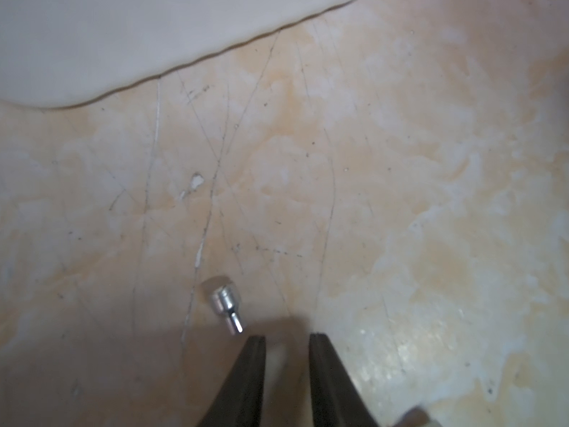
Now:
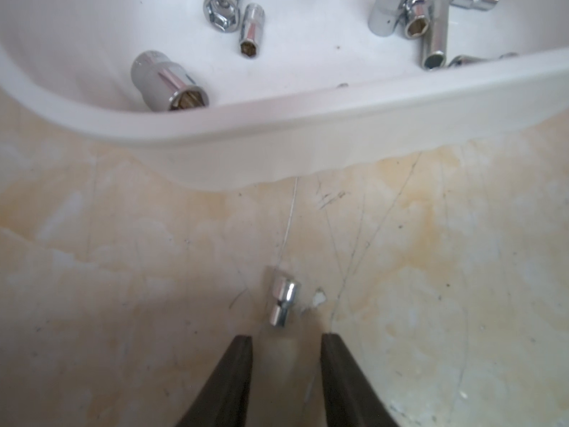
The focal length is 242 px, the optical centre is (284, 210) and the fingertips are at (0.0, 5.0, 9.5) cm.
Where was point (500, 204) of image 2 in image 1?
[353, 68]
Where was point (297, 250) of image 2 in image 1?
[169, 146]
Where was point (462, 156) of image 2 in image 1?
[315, 33]
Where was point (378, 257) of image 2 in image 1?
[248, 134]
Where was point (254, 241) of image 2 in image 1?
[125, 147]
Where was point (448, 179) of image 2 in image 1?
[304, 55]
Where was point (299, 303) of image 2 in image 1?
[178, 190]
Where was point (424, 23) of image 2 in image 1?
out of view
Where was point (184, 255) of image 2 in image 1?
[54, 176]
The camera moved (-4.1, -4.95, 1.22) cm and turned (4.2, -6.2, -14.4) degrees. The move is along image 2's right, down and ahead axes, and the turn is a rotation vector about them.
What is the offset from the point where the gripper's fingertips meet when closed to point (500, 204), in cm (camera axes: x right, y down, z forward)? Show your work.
In image 1: (353, 68)
Lens distortion: small, but non-square pixels can throw off triangulation
Estimated depth ≈ 12.4 cm
Right of the camera = (x - centre x) × depth / focal length = (500 - 284) × 12.4 / 242 = 11.1 cm
Down from the camera = (y - centre y) × depth / focal length = (204 - 210) × 12.4 / 242 = -0.3 cm
From the fingertips = (right, down, depth) - fingertips = (11.1, -0.3, 12.4) - (0.0, 5.0, 9.5) = (11.1, -5.3, 2.9) cm
Between the fingers? no
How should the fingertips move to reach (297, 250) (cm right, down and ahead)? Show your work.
In image 1: (169, 146)
Lens distortion: small
Corrected for the turn = (169, 146) rotated by (-4.2, 6.2, 14.4) degrees = (217, 145)
Disparity in y = 145 - 250 = -105 px
Pixels from centre = 145 - 210 = -65 px
Depth = (focal length × move down - pixels from centre × move ahead) / disparity = (242 × (-4.95) - (-65) × 1.22) / (-105) = (-1197.9 - (-79.3)) / (-105) = -1118.6 / (-105) = 10.7 cm
Right of the camera = (x - centre x) × depth / focal length = (297 - 284) × 10.7 / 242 = 0.6 cm
Down from the camera = (y - centre y) × depth / focal length = (250 - 210) × 10.7 / 242 = 1.8 cm
From the fingertips = (right, down, depth) - fingertips = (0.6, 1.8, 10.7) - (0.0, 5.0, 9.5) = (0.6, -3.2, 1.2) cm
Between the fingers? no
